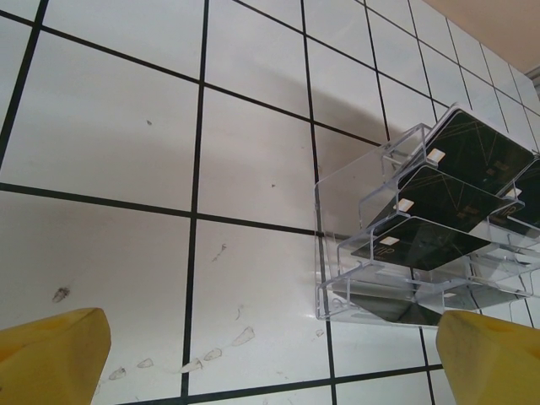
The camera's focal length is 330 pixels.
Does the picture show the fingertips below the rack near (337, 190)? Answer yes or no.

Yes

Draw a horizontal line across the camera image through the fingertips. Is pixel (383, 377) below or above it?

Below

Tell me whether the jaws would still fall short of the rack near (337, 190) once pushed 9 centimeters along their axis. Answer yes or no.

Yes

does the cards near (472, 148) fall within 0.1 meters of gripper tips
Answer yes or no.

No

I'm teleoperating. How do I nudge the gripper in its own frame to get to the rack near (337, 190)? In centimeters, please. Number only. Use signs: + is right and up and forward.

(5.5, -4.0, 18.4)

